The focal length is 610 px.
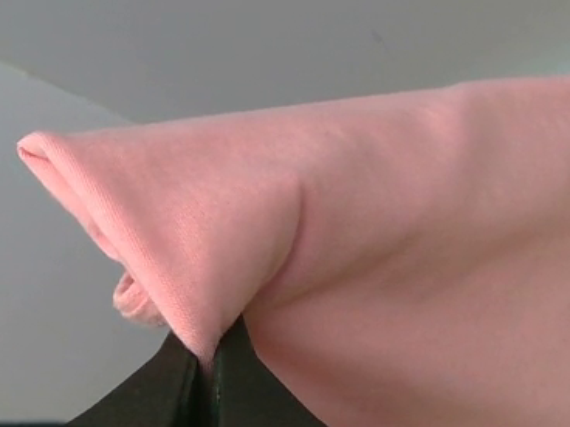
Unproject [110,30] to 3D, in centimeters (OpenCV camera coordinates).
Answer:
(-12.5, -13.2, 43.2)

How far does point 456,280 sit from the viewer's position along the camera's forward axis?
184 mm

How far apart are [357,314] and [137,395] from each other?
8.7cm

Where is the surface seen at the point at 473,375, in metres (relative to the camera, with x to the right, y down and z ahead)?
(0.057, 0.049, 0.185)

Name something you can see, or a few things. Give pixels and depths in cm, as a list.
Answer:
- light pink t-shirt (437,220): 17.3 cm

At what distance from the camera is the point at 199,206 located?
5.04 inches

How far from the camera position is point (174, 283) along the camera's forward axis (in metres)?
0.114

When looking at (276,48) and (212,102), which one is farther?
(212,102)

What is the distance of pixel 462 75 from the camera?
1.550 ft

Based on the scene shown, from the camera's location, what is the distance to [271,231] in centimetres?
13.6

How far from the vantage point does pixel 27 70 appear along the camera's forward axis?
471 millimetres

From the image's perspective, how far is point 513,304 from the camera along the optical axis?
0.197 m

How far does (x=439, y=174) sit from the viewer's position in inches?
6.90

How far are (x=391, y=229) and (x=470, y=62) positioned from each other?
1.098 ft

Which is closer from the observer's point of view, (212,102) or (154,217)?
(154,217)

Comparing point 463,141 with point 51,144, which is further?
point 463,141

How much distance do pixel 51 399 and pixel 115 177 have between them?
35.7 centimetres

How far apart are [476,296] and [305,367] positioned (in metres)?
0.064
